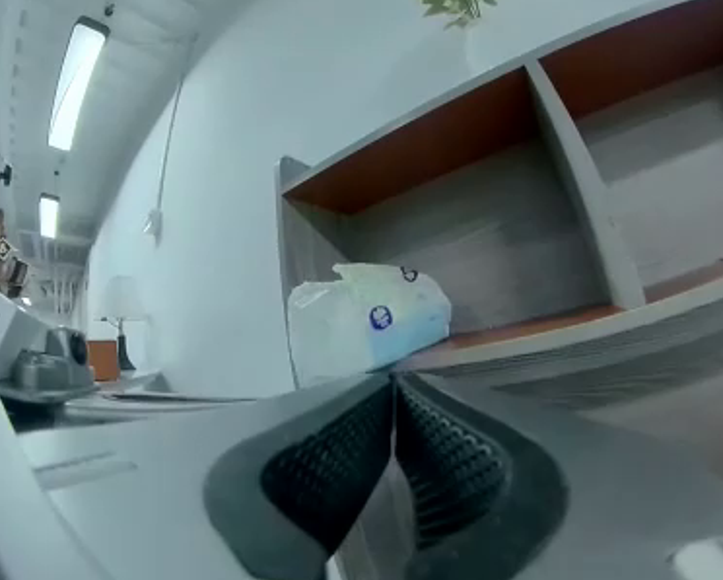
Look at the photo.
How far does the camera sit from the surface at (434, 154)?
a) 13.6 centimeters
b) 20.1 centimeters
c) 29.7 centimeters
c) 29.7 centimeters

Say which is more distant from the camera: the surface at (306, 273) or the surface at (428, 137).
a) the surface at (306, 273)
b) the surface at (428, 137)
a) the surface at (306, 273)

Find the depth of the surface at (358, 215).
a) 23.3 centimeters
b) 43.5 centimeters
b) 43.5 centimeters

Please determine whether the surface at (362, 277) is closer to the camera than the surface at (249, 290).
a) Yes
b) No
a) Yes

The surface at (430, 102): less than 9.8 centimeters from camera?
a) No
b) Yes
a) No

